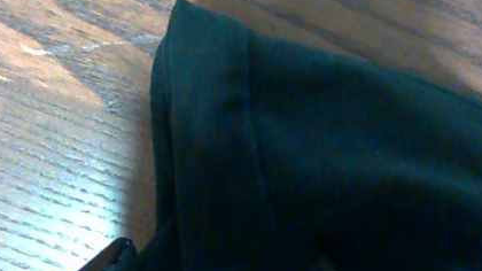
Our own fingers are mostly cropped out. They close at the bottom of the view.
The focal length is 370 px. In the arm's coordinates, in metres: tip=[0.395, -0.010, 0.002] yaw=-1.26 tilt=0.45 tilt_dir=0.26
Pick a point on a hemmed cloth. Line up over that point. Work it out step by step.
Hemmed cloth: pixel (363, 171)
Where the gripper would land: (212, 243)
Error right in the picture ≈ 0.042 m
Error up in the picture ≈ 0.021 m
Picture right, in the arm's axes = (cos(yaw), sin(yaw)) = (cos(-1.26), sin(-1.26)) = (0.306, -0.952)
Picture up, in the arm's axes = (-sin(yaw), cos(yaw)) = (0.952, 0.306)
Move = error right × picture right + error up × picture up = 0.042 × (0.306, -0.952) + 0.021 × (0.952, 0.306) = (0.033, -0.034) m
New position = tip + move = (0.395, -0.010) + (0.033, -0.034) = (0.428, -0.044) m
Distance to move = √(0.033² + (-0.034)²) = 0.047 m
Lined up before moving (within 0.02 m)? 0.047 ≥ 0.02, so no
